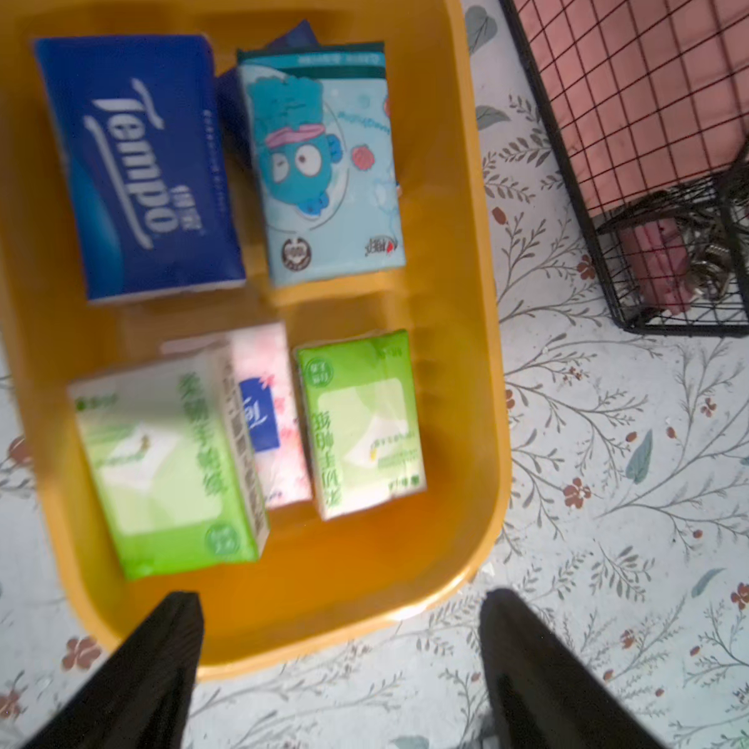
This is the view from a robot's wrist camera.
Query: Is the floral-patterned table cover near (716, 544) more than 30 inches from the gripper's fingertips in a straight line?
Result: No
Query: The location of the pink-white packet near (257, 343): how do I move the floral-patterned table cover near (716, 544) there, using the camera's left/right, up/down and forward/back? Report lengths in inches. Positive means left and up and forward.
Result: +11.3, +4.7, -4.5
